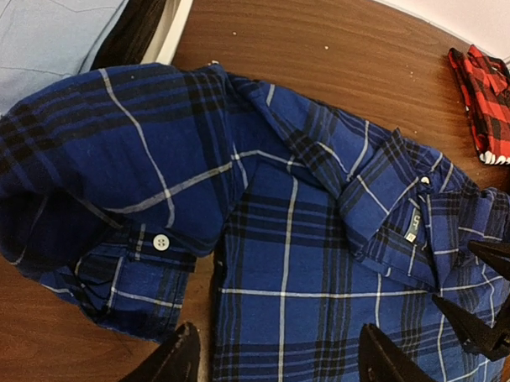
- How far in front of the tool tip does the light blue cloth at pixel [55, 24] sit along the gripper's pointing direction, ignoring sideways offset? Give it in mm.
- 134 millimetres
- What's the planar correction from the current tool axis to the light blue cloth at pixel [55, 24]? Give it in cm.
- 18.6 centimetres to the left; 15.0 centimetres up
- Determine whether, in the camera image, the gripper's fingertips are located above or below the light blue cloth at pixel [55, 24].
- below
